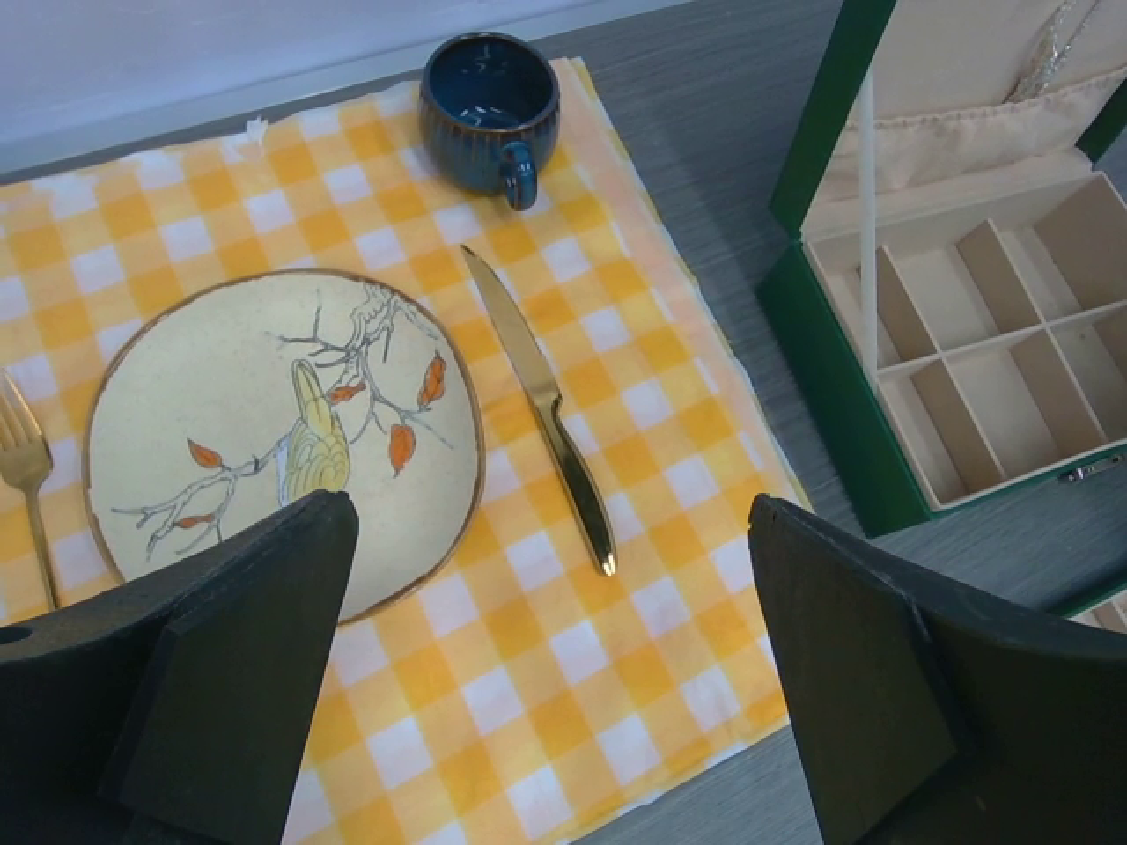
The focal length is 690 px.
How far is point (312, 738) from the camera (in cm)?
32.7
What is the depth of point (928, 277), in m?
0.463
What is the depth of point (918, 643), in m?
0.081
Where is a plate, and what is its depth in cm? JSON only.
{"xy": [284, 386], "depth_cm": 37.4}
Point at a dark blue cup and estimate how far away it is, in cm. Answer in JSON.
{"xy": [490, 88], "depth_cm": 43.0}
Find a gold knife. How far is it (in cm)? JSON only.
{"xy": [518, 342], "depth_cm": 40.8}
